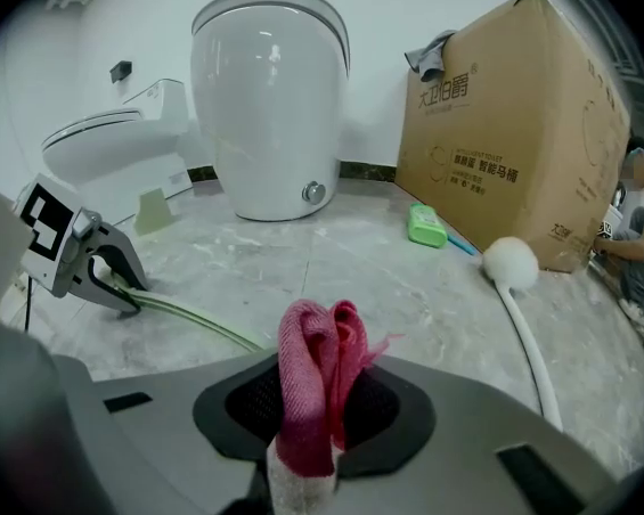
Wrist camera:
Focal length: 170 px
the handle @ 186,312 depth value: 0.169 meters.
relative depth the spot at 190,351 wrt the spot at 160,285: -0.072 meters.
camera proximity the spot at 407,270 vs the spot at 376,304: The spot at 376,304.
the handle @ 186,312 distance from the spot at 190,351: 0.051 meters.
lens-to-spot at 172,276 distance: 0.231 meters.
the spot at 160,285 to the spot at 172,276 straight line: 0.026 meters.
